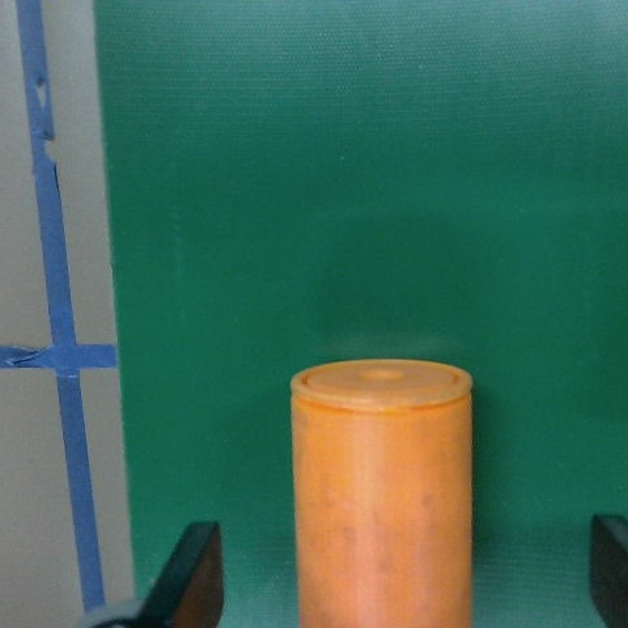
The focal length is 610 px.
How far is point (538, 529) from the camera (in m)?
0.173
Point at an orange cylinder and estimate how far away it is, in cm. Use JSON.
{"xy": [382, 425], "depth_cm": 13.2}
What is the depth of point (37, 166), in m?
0.242
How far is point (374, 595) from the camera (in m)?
0.138
